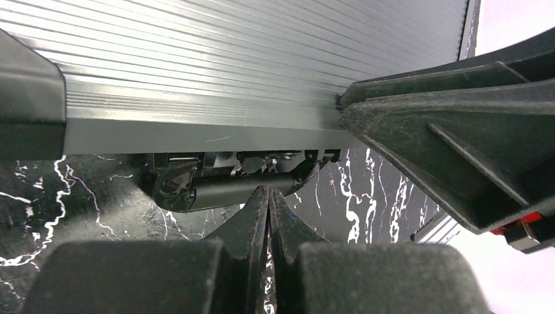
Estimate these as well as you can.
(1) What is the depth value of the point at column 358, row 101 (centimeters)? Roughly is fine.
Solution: 14 centimeters
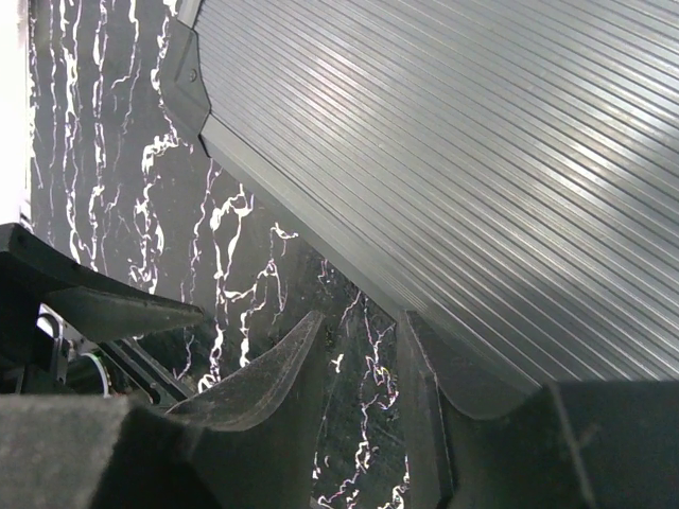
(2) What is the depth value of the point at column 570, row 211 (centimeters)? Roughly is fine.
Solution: 13 centimeters
